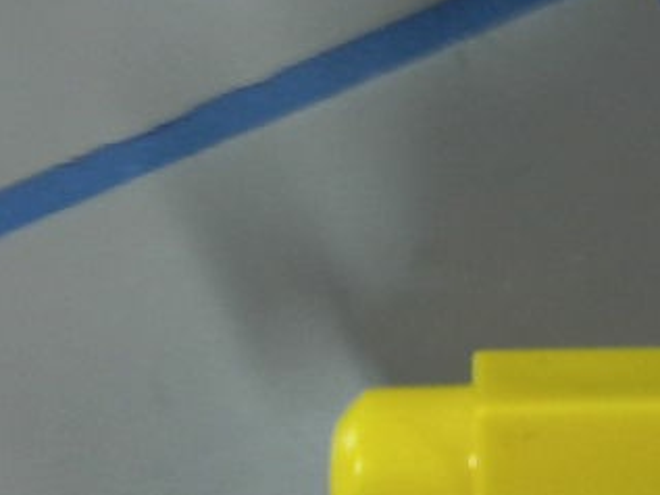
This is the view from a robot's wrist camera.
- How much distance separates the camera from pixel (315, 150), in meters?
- Depth: 0.229 m.
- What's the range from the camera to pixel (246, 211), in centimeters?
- Its depth is about 23.3 cm.
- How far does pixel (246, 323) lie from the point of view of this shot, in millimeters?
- Depth: 236 mm.
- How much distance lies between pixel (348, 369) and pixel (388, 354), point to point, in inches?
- 0.4 in or so.
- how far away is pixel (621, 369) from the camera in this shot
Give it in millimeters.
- 153 mm, roughly.
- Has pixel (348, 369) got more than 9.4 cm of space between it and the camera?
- yep
